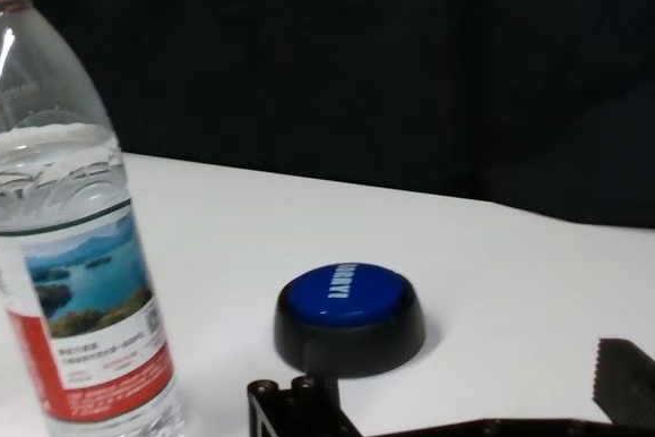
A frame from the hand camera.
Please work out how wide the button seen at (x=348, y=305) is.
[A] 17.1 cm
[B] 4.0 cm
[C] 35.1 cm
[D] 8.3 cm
D
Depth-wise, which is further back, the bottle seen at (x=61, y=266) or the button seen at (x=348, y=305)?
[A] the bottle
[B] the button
B
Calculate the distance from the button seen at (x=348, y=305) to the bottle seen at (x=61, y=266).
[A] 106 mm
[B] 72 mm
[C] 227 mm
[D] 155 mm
D
